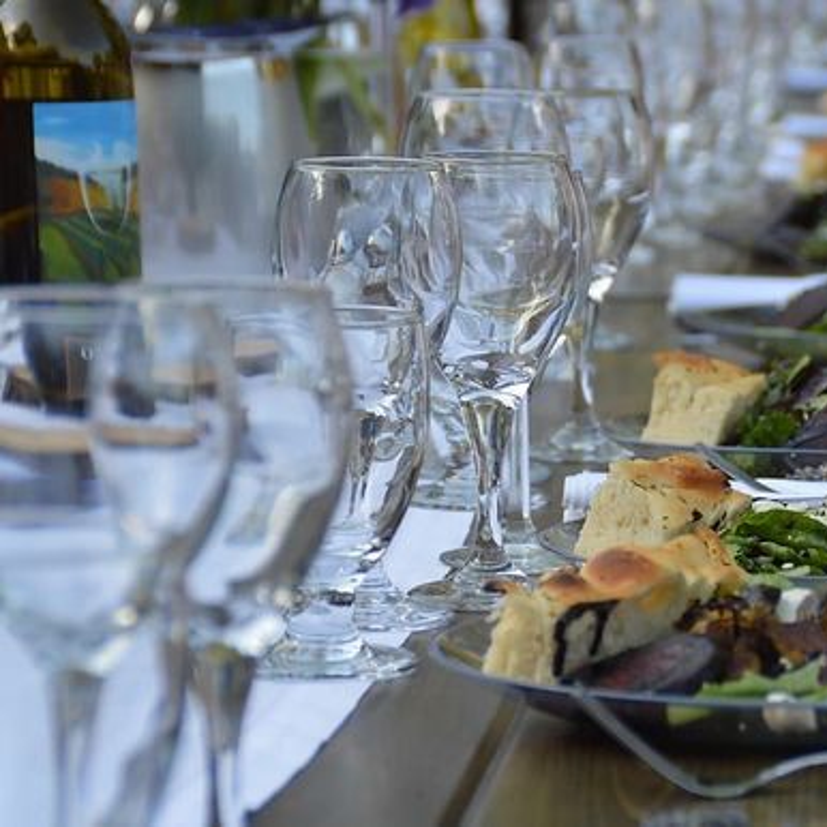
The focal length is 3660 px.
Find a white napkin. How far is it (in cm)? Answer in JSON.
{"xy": [823, 489], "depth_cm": 167.3}
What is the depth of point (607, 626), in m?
1.339
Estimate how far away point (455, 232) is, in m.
1.517
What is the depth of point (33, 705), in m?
1.359
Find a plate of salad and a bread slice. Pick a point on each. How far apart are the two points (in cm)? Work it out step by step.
Plate of salad: at (817, 667), depth ~ 132.2 cm
Bread slice: at (603, 607), depth ~ 133.8 cm
Offset in the image plane ~ 8.0 cm
Depth offset = 133.8 - 132.2 = 1.6 cm
Distance = sqrt(offset in the image plane**2 + depth offset**2) = sqrt(8.0**2 + 1.6**2) = 8.2 cm
